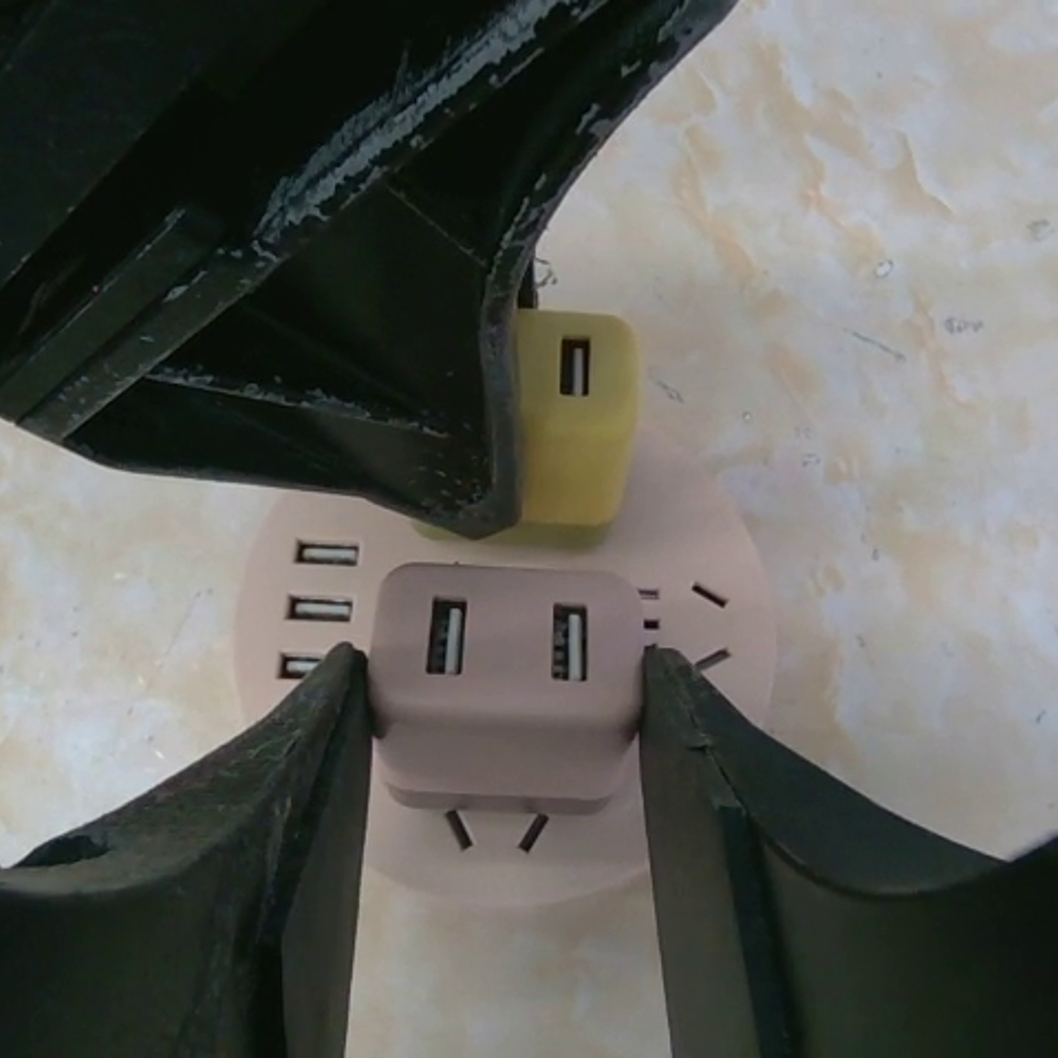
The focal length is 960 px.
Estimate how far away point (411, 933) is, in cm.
21.0
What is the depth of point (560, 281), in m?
0.245
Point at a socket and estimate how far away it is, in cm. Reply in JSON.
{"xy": [470, 854], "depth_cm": 16.8}
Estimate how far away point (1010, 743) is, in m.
0.228
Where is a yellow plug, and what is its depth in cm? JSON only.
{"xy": [580, 358], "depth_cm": 16.2}
